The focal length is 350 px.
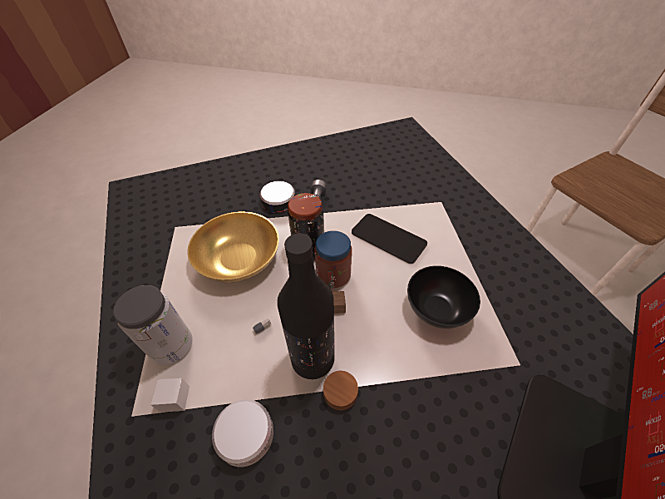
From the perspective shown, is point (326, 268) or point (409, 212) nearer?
point (326, 268)

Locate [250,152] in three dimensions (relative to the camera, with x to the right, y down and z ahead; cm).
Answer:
(-23.7, -28.0, 101.3)

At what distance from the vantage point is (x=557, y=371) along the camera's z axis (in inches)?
23.29

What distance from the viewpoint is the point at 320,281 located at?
1.451 ft

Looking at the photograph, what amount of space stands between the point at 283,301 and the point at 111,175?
237.0cm

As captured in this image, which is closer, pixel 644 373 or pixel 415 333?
pixel 644 373

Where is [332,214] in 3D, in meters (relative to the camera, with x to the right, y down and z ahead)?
(-0.001, -0.085, 0.843)

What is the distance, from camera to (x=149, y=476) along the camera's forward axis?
50.0 cm

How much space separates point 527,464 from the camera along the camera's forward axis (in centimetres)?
49.6

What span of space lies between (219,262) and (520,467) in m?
0.629

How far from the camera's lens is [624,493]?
373 millimetres

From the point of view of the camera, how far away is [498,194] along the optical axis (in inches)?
83.85

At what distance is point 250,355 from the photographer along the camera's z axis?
61.4cm

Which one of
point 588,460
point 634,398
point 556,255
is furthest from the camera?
point 556,255

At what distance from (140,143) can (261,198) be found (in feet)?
7.153

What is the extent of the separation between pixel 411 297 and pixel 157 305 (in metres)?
0.432

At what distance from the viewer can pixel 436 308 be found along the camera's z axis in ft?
2.190
